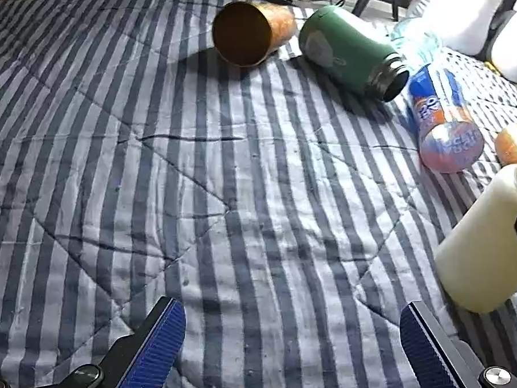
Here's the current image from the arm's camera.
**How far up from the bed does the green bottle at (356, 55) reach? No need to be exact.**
65 millimetres

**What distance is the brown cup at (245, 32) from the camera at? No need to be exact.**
350 millimetres

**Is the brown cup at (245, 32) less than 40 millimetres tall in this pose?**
nope

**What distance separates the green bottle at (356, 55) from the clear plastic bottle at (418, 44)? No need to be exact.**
130 millimetres

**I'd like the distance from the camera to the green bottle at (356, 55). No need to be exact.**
352 millimetres

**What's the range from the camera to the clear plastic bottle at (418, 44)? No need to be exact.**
416 millimetres

